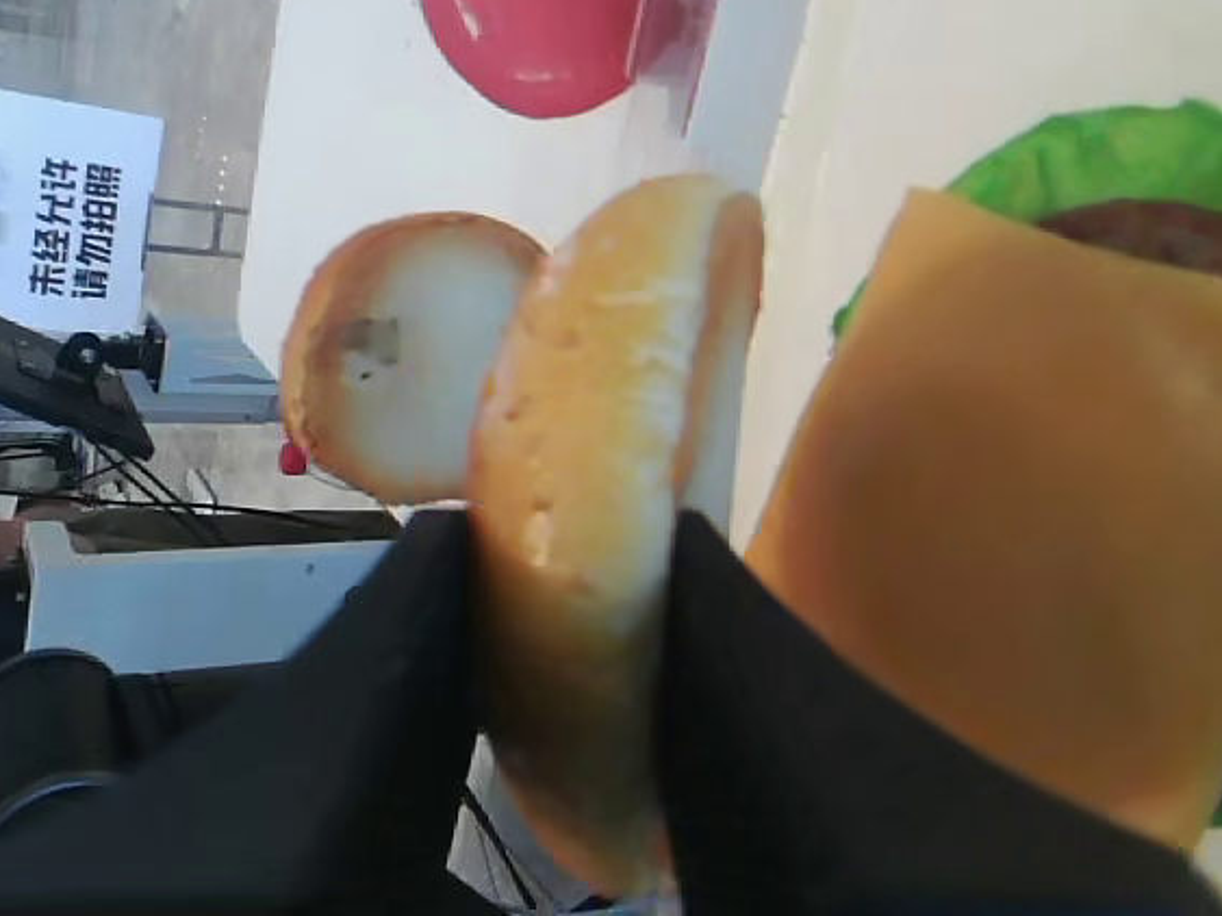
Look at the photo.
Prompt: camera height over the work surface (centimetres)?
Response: 19.9

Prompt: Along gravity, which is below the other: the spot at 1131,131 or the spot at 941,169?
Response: spot at 941,169

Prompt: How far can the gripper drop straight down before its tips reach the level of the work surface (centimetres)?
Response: 13.3

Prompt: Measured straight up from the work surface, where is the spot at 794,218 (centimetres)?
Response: 0.0

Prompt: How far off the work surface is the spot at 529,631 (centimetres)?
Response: 14.4

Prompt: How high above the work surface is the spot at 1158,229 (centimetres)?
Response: 4.1

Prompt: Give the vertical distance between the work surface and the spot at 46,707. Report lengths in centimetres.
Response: 13.8

